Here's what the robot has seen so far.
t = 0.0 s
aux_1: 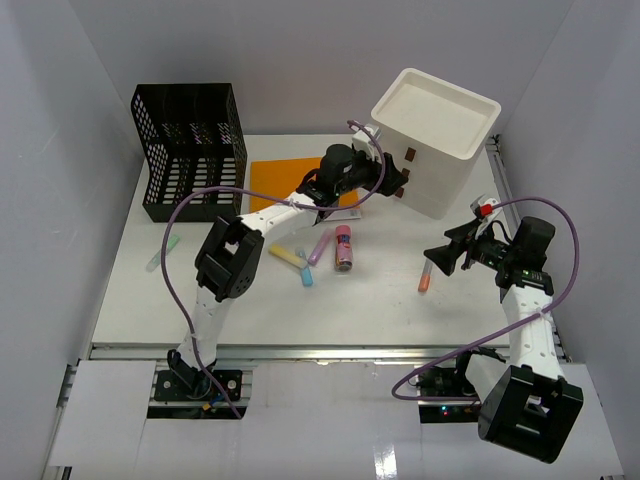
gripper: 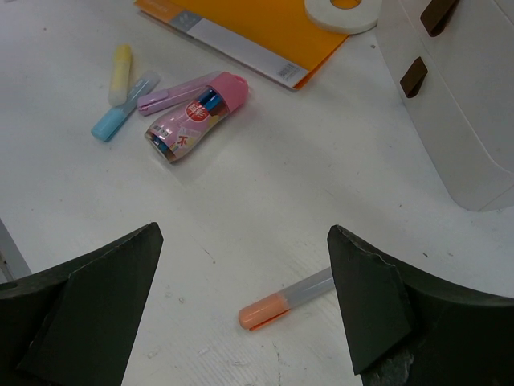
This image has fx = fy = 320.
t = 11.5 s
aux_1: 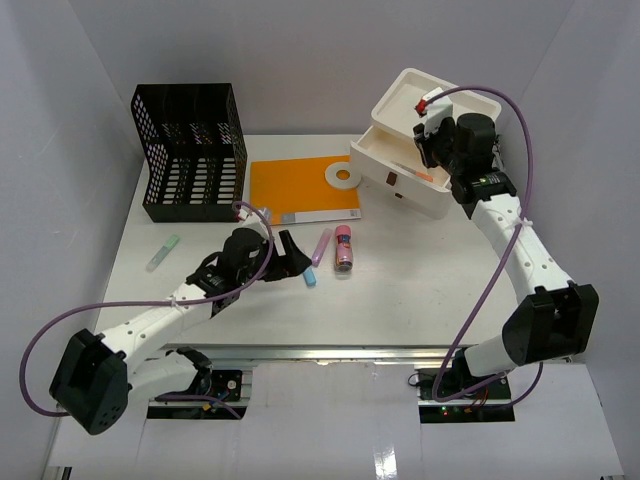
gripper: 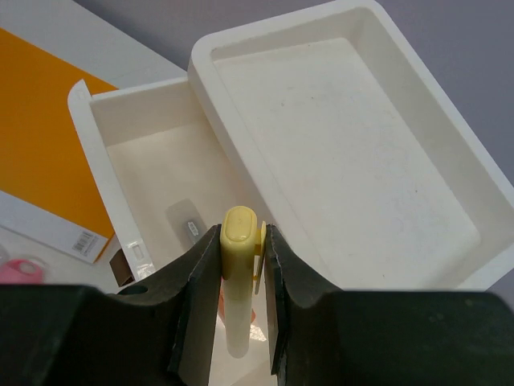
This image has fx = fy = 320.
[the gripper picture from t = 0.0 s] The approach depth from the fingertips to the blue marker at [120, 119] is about 24.7 centimetres.
